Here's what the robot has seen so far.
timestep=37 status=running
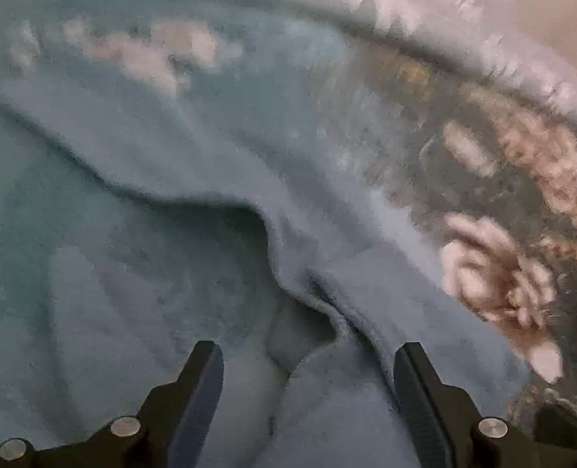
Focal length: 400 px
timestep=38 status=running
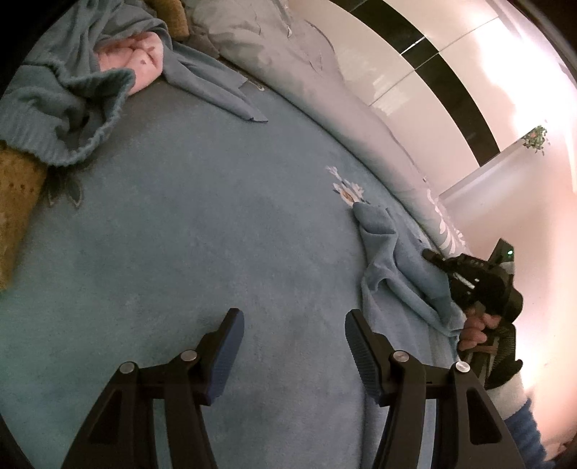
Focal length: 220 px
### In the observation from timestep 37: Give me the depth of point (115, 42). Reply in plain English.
320 mm.

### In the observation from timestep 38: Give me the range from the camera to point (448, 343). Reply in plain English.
Around 318 mm.

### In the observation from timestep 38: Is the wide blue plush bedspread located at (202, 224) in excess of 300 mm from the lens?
no

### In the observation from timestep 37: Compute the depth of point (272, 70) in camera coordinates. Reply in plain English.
370 mm from the camera.

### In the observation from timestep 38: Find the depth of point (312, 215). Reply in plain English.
Close to 226 mm.

